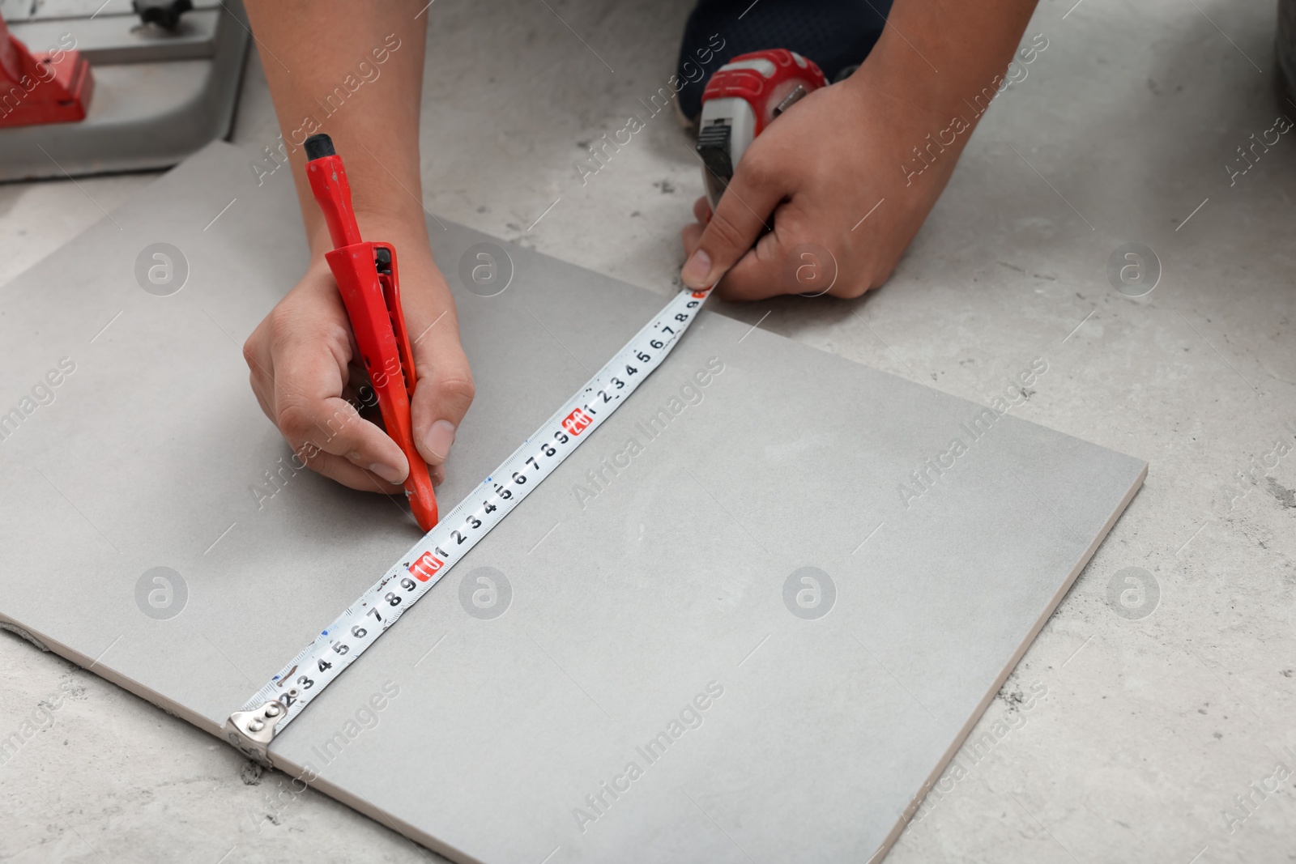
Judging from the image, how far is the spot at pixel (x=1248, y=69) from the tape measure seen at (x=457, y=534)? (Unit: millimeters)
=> 516
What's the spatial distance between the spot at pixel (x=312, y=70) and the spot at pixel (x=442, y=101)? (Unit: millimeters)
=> 197
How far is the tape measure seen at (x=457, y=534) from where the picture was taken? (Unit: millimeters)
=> 603
